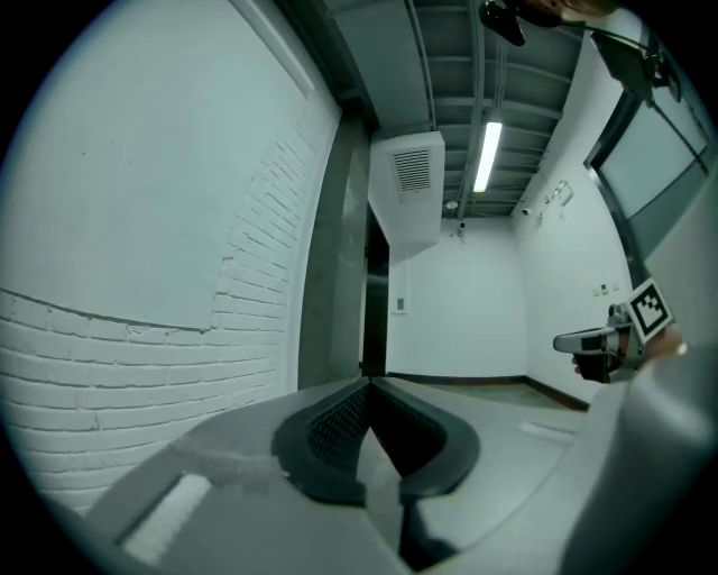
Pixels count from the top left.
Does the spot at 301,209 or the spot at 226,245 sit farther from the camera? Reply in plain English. The spot at 301,209 is the more distant one.
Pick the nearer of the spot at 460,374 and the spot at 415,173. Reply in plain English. That would be the spot at 415,173.
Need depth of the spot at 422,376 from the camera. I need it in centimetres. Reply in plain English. Roughly 251.7cm.
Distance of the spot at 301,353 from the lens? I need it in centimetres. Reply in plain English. Around 82.2cm.
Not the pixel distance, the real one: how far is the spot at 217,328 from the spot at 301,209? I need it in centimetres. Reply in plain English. Roughly 75.6cm in a straight line.
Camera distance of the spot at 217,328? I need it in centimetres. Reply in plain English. 48.3cm from the camera.
